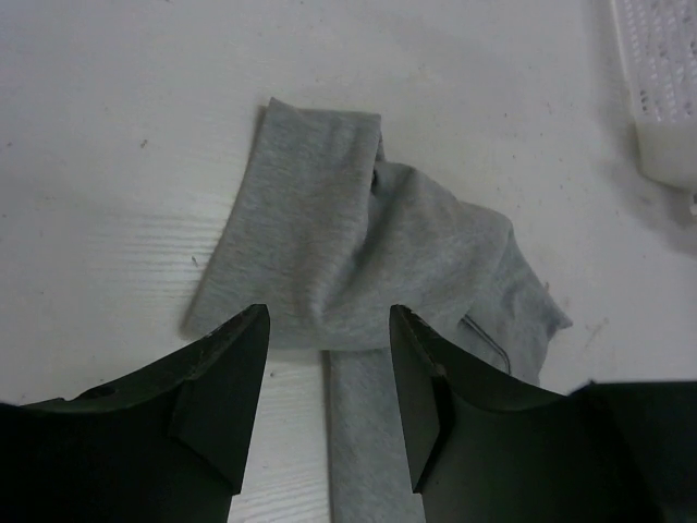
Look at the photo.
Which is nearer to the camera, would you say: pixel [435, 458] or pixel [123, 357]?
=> pixel [435, 458]
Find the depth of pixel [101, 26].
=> 21.3 centimetres
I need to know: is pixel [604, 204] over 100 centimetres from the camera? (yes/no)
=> no
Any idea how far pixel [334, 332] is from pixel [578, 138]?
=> 38.2 centimetres
